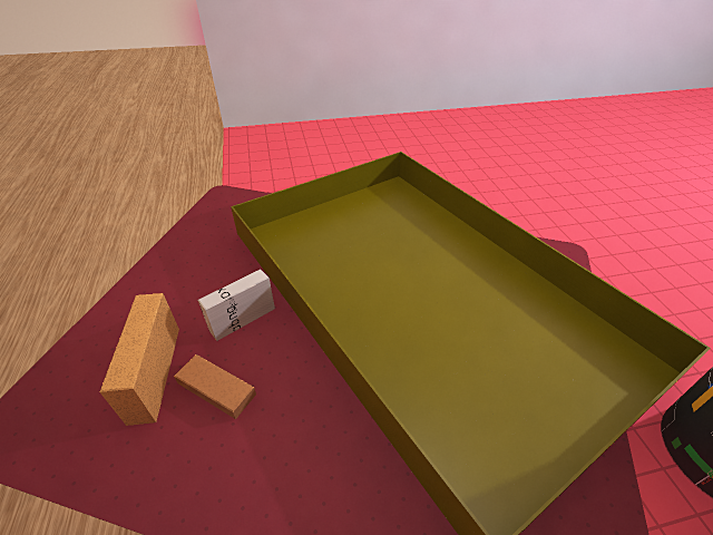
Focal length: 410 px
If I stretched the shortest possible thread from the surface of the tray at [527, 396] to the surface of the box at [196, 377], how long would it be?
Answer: 6.0 centimetres.
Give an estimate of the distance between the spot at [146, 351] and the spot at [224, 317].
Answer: 6.3 centimetres.
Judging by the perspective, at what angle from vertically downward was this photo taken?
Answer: 47°.
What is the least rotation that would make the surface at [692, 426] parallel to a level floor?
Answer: 90°.
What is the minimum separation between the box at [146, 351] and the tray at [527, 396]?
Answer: 8.8 centimetres.
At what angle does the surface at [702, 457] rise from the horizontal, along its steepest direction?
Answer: 90°.
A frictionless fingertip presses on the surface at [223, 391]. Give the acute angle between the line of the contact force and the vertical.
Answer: 0°.
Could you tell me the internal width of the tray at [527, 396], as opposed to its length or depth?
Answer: 21.4 centimetres.
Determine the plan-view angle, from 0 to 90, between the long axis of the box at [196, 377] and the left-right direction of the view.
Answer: 29°.
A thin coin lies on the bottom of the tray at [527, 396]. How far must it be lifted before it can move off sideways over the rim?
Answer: 3.3 centimetres.
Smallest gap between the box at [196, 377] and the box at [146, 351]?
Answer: 0.9 centimetres.
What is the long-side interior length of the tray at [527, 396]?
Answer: 34.7 centimetres.
